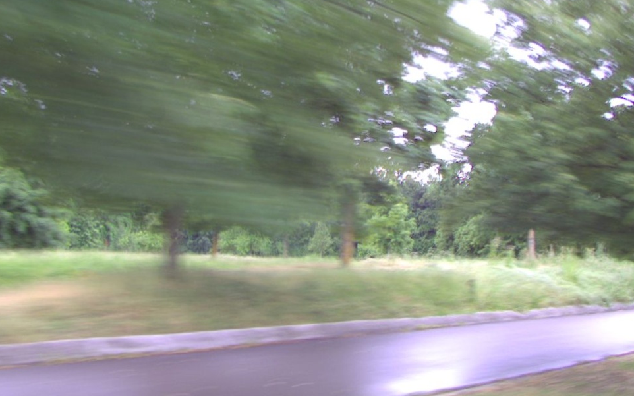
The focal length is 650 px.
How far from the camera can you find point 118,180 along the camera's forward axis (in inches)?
63.4

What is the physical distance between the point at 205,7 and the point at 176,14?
2.6 inches

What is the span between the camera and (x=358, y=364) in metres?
8.18

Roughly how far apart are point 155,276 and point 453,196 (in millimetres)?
4865

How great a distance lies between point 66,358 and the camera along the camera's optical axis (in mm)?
7472

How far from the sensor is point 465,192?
9.17 metres

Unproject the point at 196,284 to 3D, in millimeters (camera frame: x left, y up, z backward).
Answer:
(2041, -1423, -10869)

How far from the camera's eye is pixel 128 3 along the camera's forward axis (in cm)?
145

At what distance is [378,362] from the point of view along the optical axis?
8.46 metres

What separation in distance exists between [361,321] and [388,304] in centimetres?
134

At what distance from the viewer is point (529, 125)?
8904 mm

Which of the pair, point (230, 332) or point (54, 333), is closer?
point (54, 333)

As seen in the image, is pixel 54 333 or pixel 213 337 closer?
pixel 54 333

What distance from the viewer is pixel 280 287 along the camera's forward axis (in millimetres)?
11936

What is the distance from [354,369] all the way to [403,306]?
5.63 metres

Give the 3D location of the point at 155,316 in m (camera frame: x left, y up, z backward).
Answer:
(2.31, -1.64, -9.13)

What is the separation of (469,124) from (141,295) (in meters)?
5.15

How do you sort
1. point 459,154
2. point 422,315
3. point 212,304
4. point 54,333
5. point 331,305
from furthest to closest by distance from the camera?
point 422,315, point 331,305, point 212,304, point 459,154, point 54,333

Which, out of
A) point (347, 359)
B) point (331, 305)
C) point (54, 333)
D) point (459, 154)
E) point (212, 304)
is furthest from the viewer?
point (331, 305)

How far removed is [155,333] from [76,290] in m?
1.41

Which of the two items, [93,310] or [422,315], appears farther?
[422,315]

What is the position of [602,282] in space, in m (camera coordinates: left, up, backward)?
(-8.61, -2.51, -20.45)

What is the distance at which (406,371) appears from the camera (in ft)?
25.6
